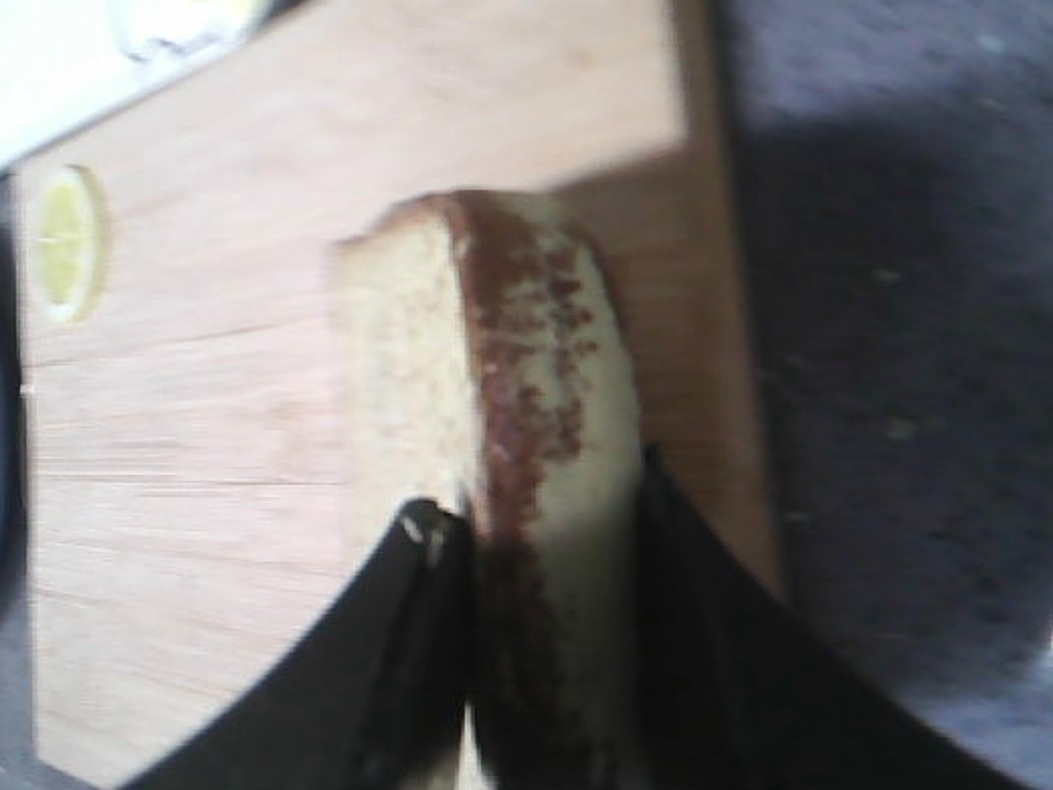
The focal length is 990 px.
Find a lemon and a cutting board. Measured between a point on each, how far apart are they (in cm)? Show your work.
Lemon: pixel (71, 217), depth: about 37.2 cm
Cutting board: pixel (524, 47), depth: about 22.2 cm
Difference in the image plane: about 17.0 cm
Depth difference = 37.2 - 22.2 = 15.0 cm
Distance = sqrt(difference in the image plane^2 + depth difference^2) = sqrt(17.0^2 + 15.0^2) = 22.7 cm
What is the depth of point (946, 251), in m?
0.174
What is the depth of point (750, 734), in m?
0.067
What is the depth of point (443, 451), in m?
0.114
